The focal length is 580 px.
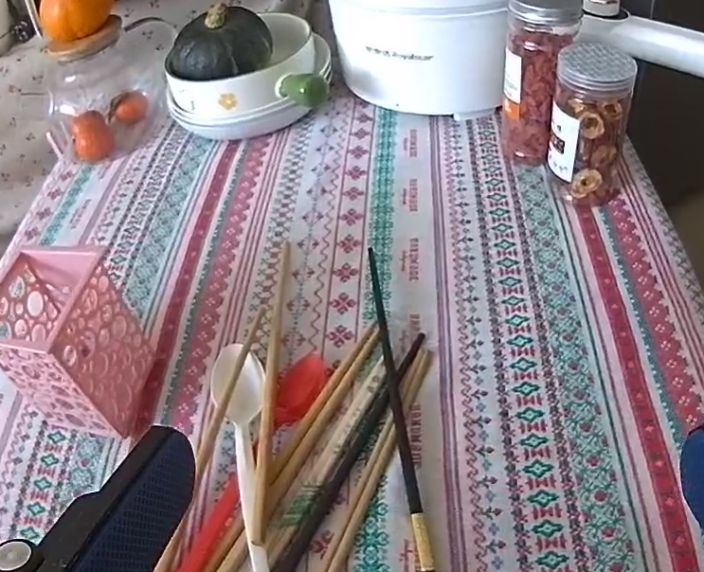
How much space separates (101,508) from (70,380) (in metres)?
0.246

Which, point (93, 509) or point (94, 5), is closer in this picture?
point (93, 509)

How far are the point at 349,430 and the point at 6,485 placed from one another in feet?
0.792

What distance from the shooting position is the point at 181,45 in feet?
1.680

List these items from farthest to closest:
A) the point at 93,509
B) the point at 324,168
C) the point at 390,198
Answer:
the point at 324,168, the point at 390,198, the point at 93,509

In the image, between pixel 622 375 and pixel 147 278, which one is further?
pixel 147 278

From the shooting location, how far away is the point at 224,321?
404mm

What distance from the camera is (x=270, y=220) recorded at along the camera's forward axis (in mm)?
469

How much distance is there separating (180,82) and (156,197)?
107mm

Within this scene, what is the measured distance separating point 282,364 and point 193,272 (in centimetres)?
11.8

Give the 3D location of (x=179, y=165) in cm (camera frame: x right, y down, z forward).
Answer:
(-16.8, -11.3, 53.8)

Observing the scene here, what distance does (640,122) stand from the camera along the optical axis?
25.99 inches

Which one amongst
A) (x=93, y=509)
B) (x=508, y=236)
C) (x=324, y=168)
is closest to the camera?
(x=93, y=509)

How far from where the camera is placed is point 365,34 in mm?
486

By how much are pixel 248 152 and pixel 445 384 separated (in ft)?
1.006

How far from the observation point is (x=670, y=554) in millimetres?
244

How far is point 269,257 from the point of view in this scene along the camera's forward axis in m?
0.442

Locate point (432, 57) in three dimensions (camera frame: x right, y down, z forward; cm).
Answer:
(6.5, -19.6, 47.1)

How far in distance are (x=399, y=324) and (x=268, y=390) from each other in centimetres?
9.8

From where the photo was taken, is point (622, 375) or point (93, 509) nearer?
point (93, 509)

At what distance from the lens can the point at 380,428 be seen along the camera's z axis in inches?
13.13

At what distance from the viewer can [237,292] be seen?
1.384ft

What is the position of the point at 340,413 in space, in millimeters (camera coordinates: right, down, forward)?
(-8, 76, 343)
